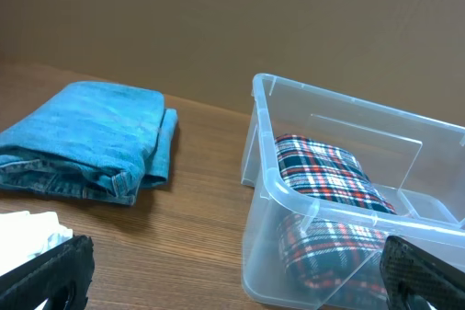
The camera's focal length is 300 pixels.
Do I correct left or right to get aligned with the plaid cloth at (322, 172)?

right

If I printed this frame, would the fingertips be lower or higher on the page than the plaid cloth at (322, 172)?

lower

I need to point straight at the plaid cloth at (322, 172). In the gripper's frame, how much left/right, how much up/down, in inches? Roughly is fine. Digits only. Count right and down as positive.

(4, 5)

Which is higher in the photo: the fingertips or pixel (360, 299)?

the fingertips

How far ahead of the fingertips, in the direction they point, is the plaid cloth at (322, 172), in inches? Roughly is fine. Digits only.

10

